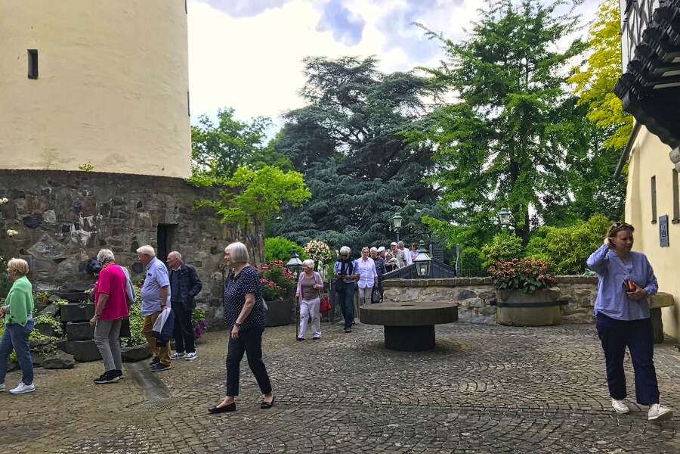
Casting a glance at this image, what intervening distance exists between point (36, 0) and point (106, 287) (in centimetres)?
918

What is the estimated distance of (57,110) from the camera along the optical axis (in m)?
13.1

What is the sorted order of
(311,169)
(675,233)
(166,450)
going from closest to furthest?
(166,450), (675,233), (311,169)

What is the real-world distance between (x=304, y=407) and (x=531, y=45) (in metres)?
19.5

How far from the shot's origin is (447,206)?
76.9ft

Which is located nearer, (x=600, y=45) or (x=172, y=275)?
(x=172, y=275)

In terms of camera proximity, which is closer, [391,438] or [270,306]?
[391,438]

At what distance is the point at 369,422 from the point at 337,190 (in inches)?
998

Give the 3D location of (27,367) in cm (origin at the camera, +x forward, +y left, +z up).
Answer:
(692, 386, -173)

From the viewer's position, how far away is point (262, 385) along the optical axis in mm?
5793

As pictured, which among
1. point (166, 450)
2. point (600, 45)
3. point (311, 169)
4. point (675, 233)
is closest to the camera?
point (166, 450)

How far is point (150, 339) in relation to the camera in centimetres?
820

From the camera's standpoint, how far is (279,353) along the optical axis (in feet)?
29.5

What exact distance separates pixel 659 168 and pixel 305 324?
6.74 metres

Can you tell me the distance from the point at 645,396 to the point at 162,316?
5.95m

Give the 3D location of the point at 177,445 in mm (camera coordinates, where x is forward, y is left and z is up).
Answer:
(4699, 1365, -1827)

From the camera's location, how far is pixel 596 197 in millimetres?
25672

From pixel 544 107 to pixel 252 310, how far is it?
666 inches

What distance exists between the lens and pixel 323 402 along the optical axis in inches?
233

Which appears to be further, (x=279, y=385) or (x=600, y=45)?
(x=600, y=45)

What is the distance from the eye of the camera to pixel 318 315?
10.4 metres

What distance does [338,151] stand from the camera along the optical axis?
1299 inches

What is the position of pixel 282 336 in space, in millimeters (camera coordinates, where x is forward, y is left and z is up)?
(11070, 1126, -2156)
